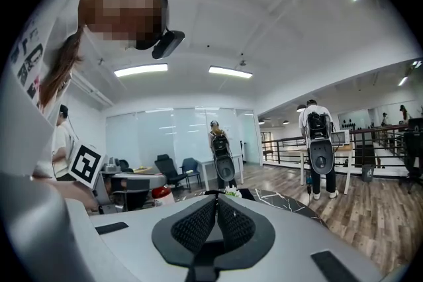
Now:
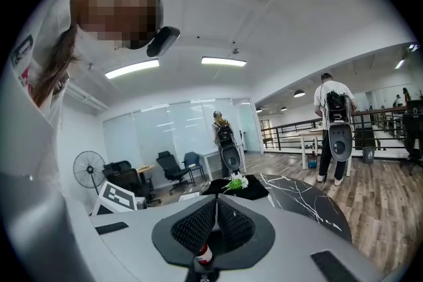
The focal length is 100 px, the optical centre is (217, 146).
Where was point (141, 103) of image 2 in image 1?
[146, 104]
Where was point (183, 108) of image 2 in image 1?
[186, 114]
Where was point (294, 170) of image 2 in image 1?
[292, 185]
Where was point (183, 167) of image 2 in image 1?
[180, 172]
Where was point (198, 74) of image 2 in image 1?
[205, 82]
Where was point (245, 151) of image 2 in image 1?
[244, 161]
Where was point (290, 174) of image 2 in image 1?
[288, 189]
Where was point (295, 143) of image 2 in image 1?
[295, 157]
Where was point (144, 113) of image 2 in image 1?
[148, 114]
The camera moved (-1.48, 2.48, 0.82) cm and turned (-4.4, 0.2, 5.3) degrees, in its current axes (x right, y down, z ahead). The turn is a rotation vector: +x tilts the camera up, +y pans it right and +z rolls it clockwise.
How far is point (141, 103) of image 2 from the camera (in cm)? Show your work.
In image 1: (146, 104)
Lens distortion: too large to triangulate
Estimated depth: about 242.6 cm
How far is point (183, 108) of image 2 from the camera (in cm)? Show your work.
In image 1: (186, 114)
Lens distortion: small
Corrected for the turn = (186, 114) rotated by (4.4, -0.2, -5.3) degrees = (182, 108)
Parallax in x = 182 - 183 = -1 px, too small to triangulate
Estimated depth: about 286.1 cm
